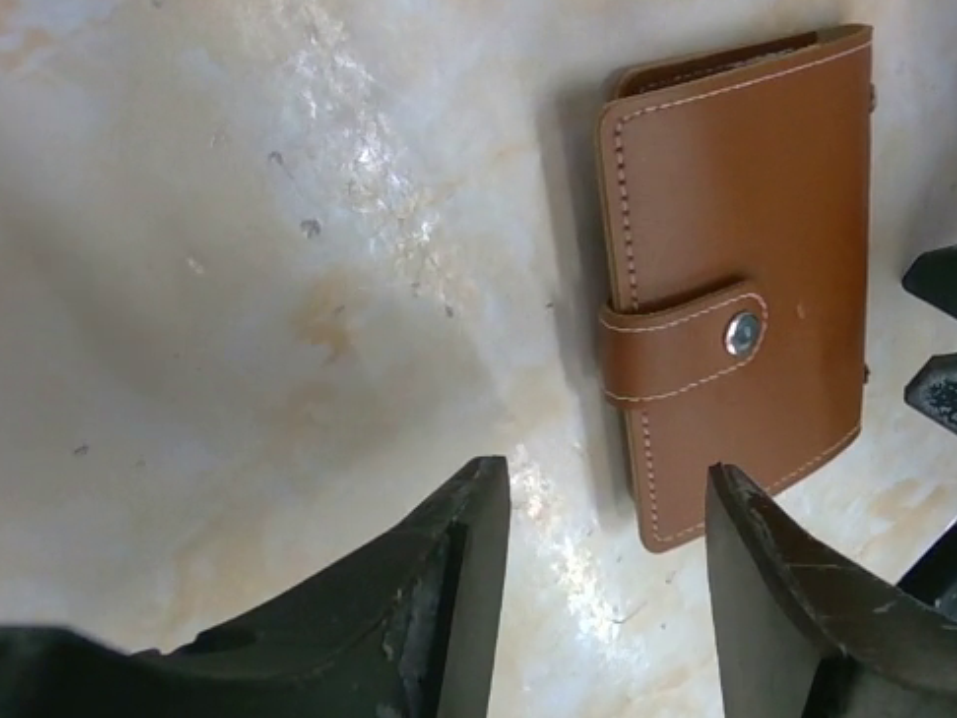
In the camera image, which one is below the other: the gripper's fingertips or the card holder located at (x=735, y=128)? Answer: the gripper's fingertips
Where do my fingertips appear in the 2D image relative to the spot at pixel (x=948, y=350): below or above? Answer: below
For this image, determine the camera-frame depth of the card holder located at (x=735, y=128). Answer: about 166mm
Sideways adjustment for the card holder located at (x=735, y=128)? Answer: right 26mm
